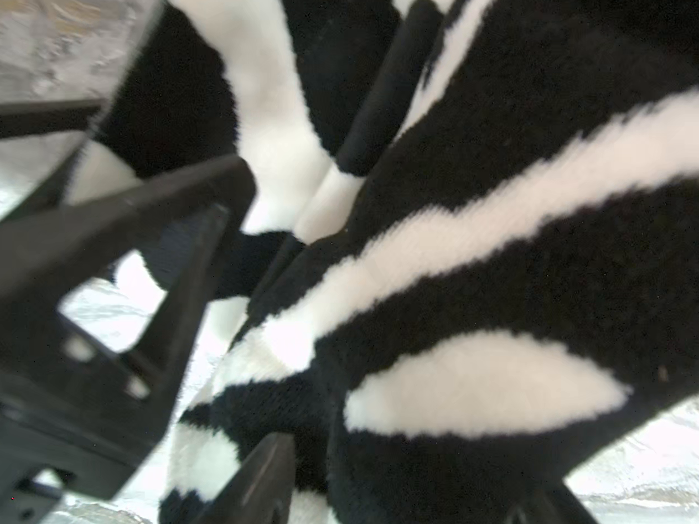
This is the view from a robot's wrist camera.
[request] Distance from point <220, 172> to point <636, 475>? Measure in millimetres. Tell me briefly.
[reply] Around 325 millimeters.
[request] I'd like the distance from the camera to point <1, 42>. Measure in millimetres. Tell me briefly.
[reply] Approximately 164 millimeters.
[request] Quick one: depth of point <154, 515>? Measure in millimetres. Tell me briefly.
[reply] 291 millimeters.
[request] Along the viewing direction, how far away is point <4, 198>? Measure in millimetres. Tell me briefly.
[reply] I'd say 192 millimeters.
